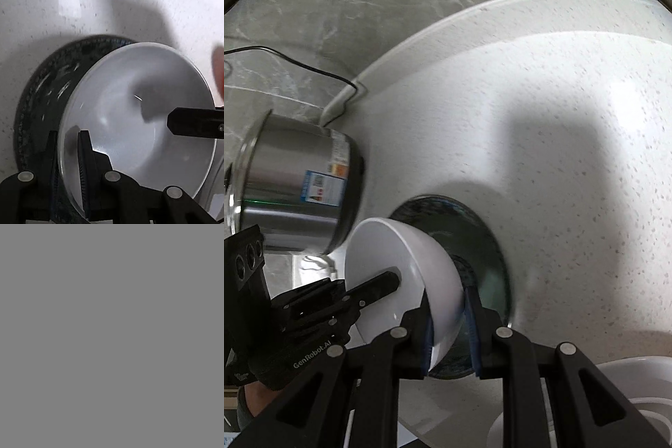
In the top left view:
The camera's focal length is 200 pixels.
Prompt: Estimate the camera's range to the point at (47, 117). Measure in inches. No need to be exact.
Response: 6 in.

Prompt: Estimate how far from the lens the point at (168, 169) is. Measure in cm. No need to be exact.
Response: 17 cm.

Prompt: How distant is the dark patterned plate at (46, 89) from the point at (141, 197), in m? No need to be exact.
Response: 0.11 m.

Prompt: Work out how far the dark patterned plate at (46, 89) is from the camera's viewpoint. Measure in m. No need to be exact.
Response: 0.15 m.

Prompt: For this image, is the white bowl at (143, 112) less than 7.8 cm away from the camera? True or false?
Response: False.

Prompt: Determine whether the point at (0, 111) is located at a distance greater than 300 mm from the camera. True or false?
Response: False.

